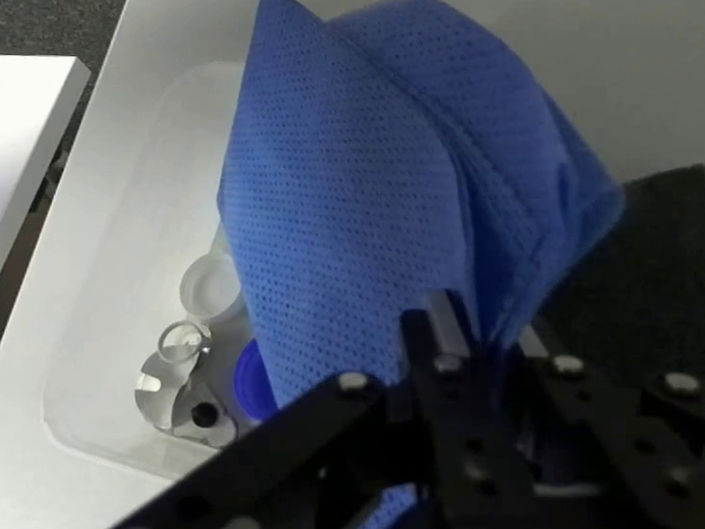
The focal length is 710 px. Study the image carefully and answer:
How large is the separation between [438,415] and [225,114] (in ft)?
0.89

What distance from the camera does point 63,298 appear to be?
1.107 ft

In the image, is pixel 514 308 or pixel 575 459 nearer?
pixel 575 459

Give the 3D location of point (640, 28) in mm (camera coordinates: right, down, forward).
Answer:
(129, -106, 317)

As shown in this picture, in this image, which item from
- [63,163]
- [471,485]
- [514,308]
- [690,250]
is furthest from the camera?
[63,163]

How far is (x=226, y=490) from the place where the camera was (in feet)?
0.31

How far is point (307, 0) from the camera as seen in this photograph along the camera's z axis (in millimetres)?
376

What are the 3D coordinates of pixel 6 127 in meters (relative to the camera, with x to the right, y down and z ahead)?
(-0.323, -0.128, 0.661)

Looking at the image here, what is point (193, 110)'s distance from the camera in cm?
35.9

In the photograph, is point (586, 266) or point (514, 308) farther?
point (586, 266)

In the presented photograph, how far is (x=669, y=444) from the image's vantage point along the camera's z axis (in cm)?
10.0

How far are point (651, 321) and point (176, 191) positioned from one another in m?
0.22

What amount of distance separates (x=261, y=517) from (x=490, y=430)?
34 millimetres

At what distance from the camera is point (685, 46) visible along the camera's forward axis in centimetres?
30.6

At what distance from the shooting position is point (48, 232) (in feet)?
1.18

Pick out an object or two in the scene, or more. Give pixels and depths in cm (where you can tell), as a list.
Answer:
- dark cloth (704,306): 26.3 cm
- blue paper towel (347,188)
- blue cap (252,381)

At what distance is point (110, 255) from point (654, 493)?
0.958ft

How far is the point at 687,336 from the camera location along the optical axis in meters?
0.26
